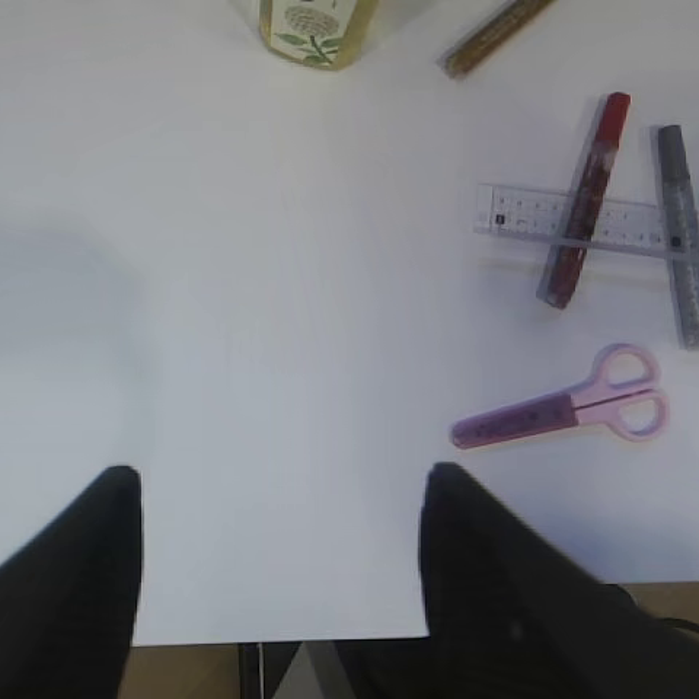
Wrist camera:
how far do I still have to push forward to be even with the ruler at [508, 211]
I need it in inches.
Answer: 12.2
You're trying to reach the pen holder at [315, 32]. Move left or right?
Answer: right
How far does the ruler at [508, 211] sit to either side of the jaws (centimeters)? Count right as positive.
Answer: +13.4
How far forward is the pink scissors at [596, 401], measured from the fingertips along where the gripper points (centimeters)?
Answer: 25.9
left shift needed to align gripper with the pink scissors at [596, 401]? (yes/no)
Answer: no
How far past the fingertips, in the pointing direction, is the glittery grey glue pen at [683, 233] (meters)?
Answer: 0.303
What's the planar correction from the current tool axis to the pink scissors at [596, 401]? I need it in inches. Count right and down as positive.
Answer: +7.0, +4.3
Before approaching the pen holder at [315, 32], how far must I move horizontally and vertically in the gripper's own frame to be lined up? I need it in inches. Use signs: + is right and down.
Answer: +0.8, -3.2
